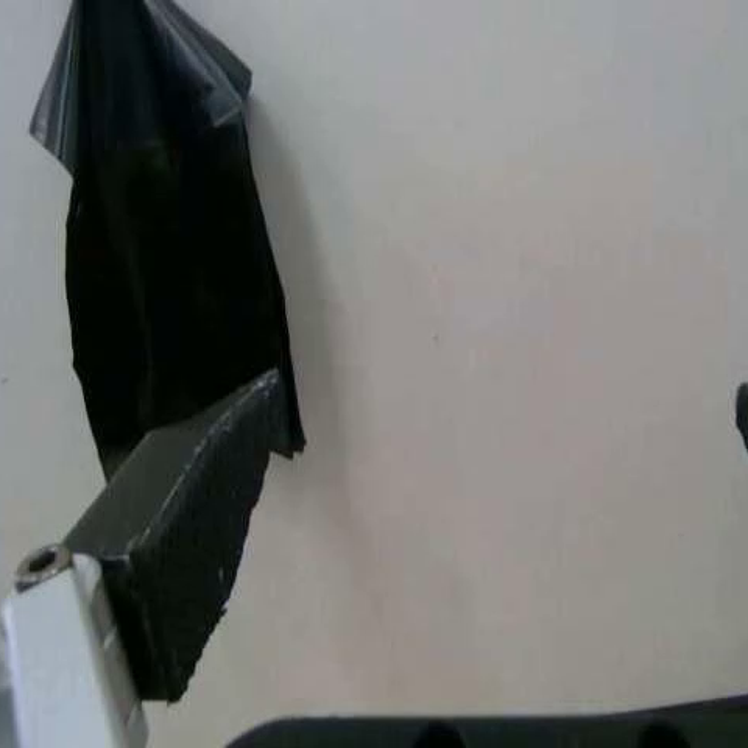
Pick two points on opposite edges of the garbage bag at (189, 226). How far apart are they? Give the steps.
Actual size ≈ 16.9 cm
Edges: (67, 245), (261, 216)
Size in the image = √((261 − 67)² + (245 − 216)²) = 196 px
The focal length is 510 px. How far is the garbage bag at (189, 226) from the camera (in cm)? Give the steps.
Depth = focal length × actual size ÷ size in the image = 510 × 16.9 ÷ 196 = 44.0 cm
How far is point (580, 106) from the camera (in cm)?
45.3
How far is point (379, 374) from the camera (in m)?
0.534
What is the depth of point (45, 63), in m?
0.476
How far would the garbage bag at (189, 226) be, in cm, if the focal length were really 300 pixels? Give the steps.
Depth = focal length × actual size ÷ size in the image = 300 × 16.9 ÷ 196 = 25.9 cm
